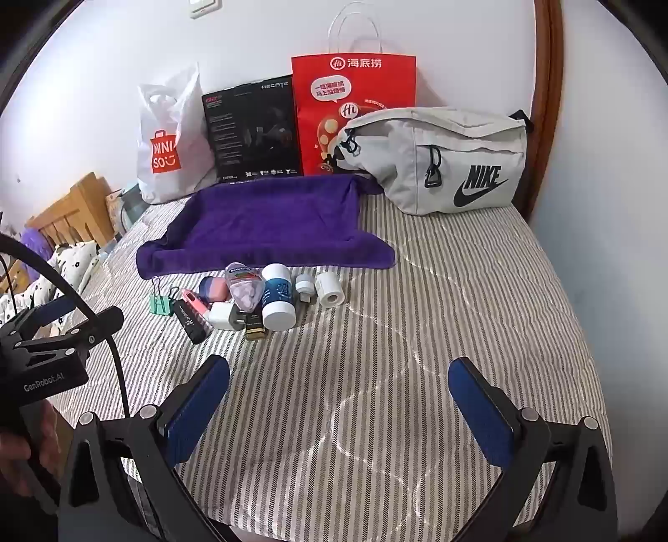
How far off is the point at (525, 354) from the point at (199, 96)? In meters, please. Round it.

Around 0.73 metres.

Please tell me the depth of the point at (278, 118) as seen from the camera. In meters, please. Round it.

Depth: 0.43 metres.

How far away from the viewer does the point at (272, 207) sit? In meters, please. Round it.

I'd say 0.44 metres.

